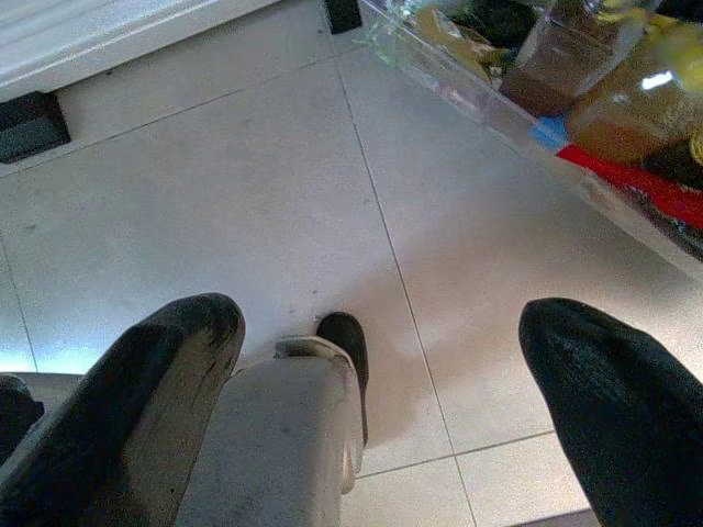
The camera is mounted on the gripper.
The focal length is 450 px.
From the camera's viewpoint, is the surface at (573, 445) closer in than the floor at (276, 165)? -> yes
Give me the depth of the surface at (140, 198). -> 0.646 m
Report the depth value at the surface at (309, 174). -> 0.620 m
